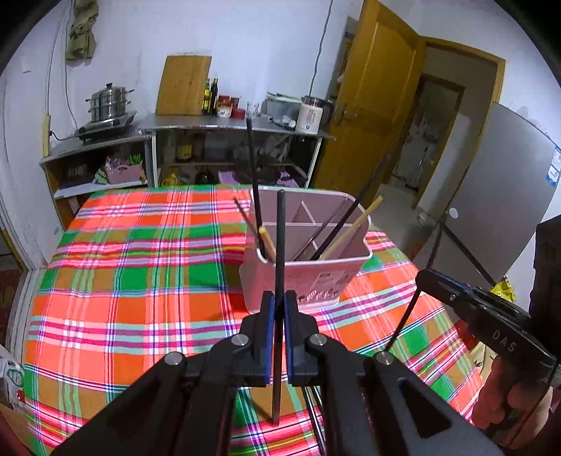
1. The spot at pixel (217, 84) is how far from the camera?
around 1.14 metres
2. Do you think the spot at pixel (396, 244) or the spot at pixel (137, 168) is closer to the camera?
the spot at pixel (137, 168)
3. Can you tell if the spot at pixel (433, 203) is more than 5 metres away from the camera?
no
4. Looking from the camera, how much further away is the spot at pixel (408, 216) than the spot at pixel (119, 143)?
around 1.62 metres
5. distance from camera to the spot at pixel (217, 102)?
around 1.21 metres
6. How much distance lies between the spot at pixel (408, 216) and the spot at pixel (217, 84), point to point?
around 2.54 metres
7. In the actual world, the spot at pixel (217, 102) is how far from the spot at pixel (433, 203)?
around 2.79 metres
